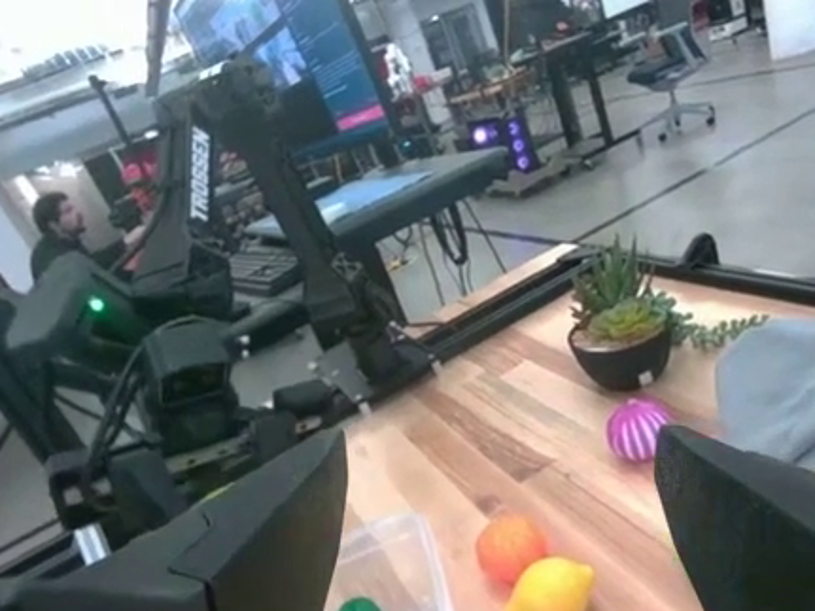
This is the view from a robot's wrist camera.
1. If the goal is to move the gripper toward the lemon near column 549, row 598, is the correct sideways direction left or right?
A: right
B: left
A
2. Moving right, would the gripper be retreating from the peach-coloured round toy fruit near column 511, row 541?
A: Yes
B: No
B
